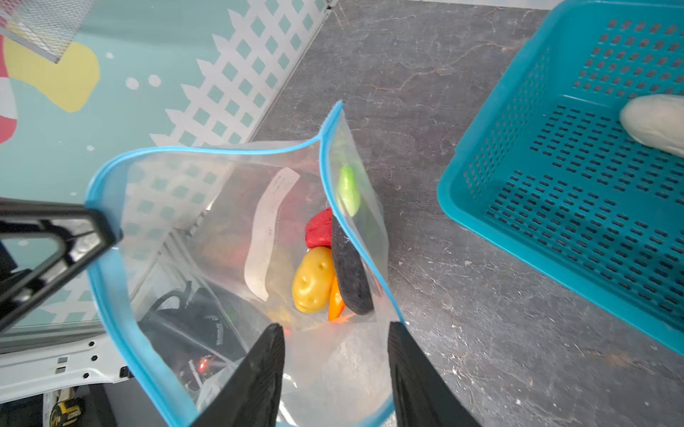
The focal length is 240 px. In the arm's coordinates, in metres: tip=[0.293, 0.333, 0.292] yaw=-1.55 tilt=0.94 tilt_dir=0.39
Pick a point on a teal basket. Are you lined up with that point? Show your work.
Teal basket: at (549, 183)
Spot straight below the gripper: (423, 315)
Offset right in the image ~ 0.173 m
Offset up in the image ~ 0.145 m
Image right, in the arm's axes = (cos(yaw), sin(yaw)) = (cos(-1.55), sin(-1.55)) = (0.021, -1.000)
Image up, in the arm's axes = (-sin(yaw), cos(yaw)) = (1.000, 0.021)
Move = offset right * image right + offset up * image up = 0.173 * (0.021, -1.000) + 0.145 * (1.000, 0.021) = (0.149, -0.170) m
Target = tip + move = (0.293, 0.333) + (0.149, -0.170) = (0.442, 0.163) m
Distance to move = sqrt(0.149**2 + (-0.170)**2) = 0.226 m
Lined up (within 0.02 m)? 0.226 >= 0.02, so no
